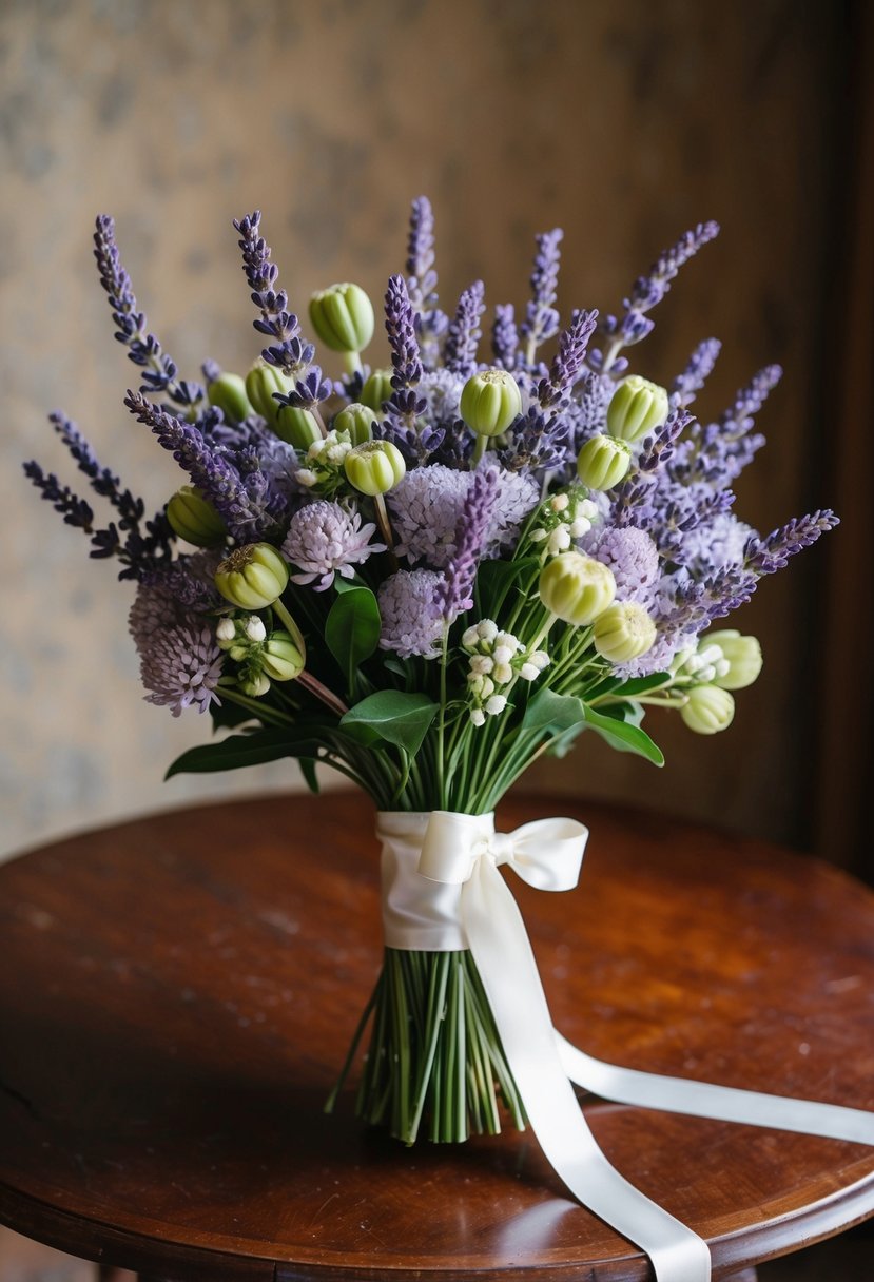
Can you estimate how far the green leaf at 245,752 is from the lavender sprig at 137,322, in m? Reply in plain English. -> Straight-line distance, the lavender sprig at 137,322 to the green leaf at 245,752: 0.200 metres.
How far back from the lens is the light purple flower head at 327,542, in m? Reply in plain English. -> In this image, the depth of the light purple flower head at 327,542 is roughly 0.803 metres.
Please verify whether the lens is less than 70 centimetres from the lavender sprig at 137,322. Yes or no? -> No
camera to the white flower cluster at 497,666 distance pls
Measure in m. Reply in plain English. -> The white flower cluster at 497,666 sits 0.816 metres from the camera.
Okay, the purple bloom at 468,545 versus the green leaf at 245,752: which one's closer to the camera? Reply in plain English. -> When the purple bloom at 468,545 and the green leaf at 245,752 are compared by distance to the camera, the closer is the purple bloom.
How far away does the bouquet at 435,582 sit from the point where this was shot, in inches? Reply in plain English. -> Along the camera's viewing axis, the bouquet at 435,582 is 32.1 inches out.
